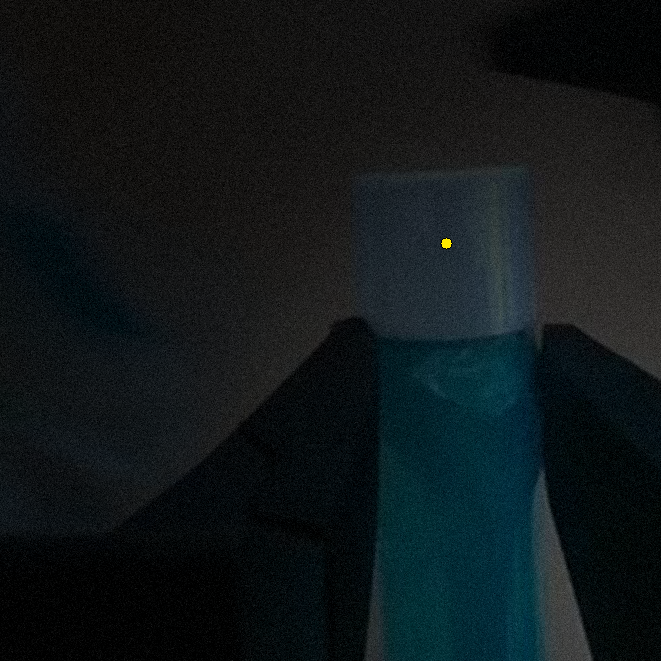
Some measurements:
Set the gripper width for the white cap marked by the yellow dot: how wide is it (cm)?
It measures about 2.1cm.
